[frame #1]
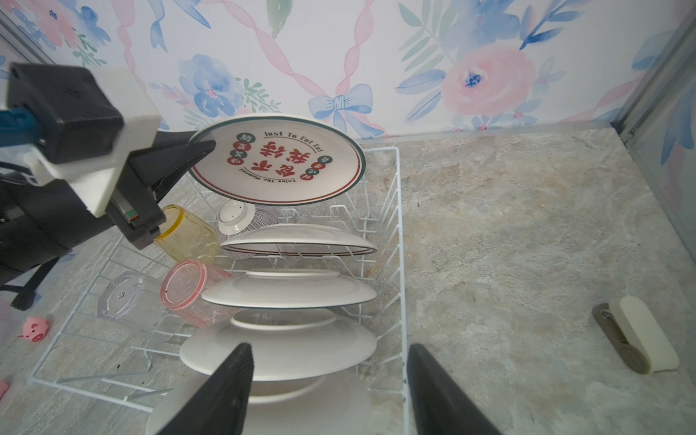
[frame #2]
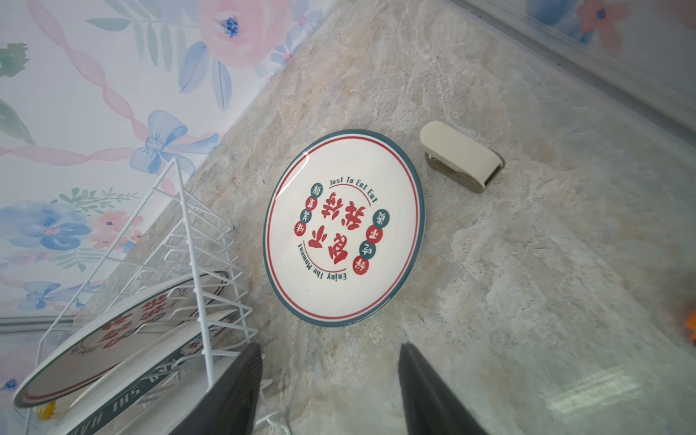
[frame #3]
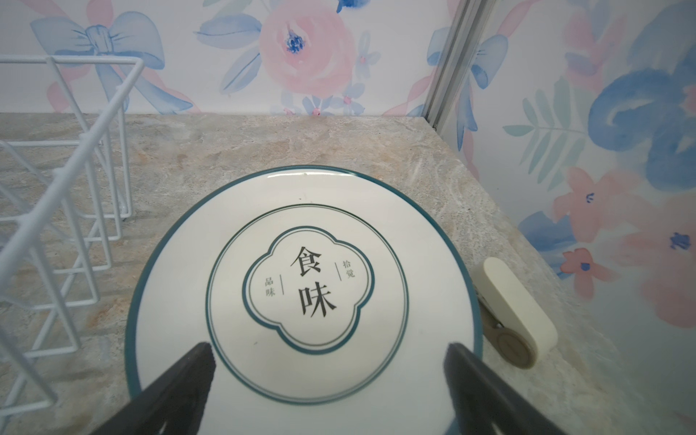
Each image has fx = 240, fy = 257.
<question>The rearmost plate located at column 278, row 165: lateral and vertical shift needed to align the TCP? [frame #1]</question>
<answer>5.8cm left, 0.6cm up</answer>
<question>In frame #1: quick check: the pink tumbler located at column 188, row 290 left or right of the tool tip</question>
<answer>Left</answer>
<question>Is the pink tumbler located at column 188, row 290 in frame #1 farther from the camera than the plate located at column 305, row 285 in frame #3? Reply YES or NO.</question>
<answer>YES</answer>
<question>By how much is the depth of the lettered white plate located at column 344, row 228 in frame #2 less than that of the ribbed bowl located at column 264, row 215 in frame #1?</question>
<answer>14.9cm</answer>
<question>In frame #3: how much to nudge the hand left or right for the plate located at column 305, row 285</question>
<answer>1.5cm left</answer>
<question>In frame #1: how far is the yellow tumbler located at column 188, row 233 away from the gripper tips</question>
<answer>37.8cm</answer>
